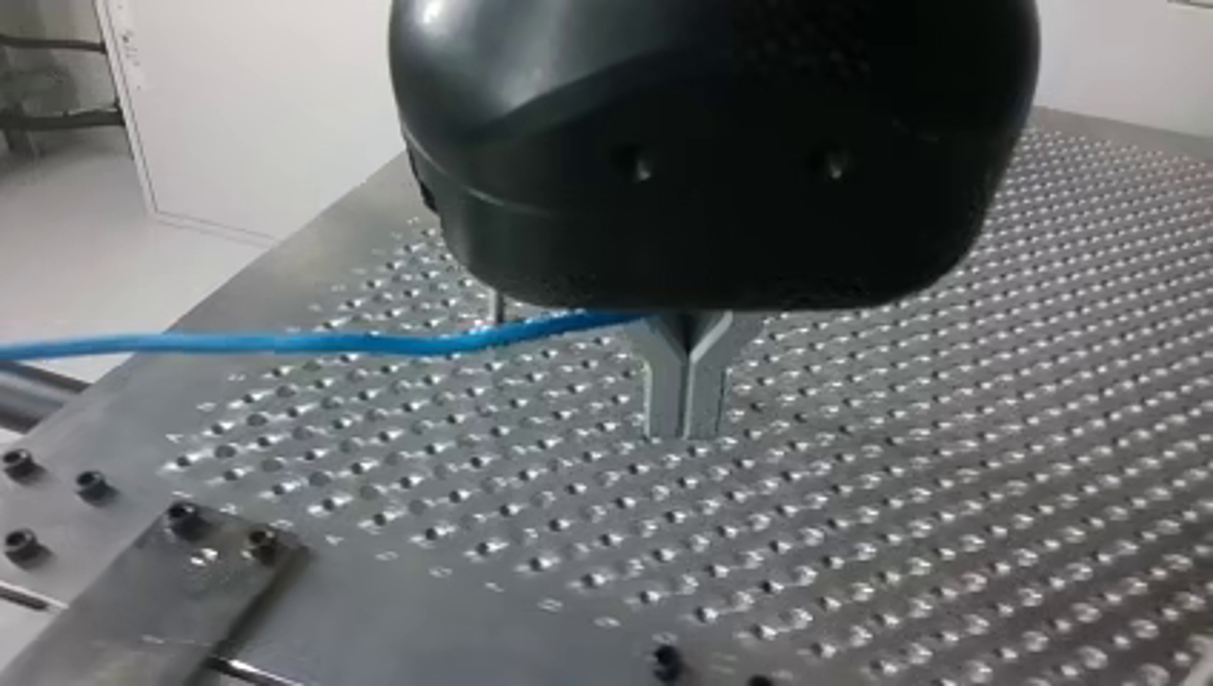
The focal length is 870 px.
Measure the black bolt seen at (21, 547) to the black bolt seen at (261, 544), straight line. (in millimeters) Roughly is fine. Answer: 75
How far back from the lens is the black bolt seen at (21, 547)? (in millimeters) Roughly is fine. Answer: 283
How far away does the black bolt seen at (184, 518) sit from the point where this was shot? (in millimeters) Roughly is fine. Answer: 295
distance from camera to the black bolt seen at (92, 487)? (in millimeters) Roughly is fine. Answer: 307
